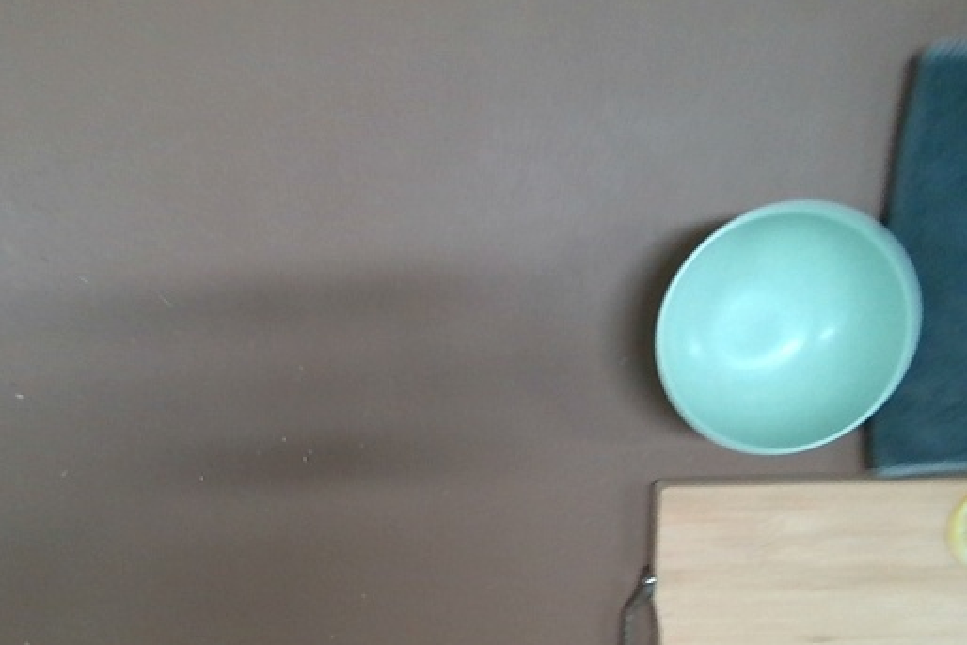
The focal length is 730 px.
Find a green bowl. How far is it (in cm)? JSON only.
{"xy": [789, 320], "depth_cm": 42.1}
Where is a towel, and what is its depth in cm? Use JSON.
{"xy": [943, 424], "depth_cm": 43.5}
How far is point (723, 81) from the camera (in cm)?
40.4
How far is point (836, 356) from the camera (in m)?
0.41
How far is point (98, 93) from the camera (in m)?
0.43
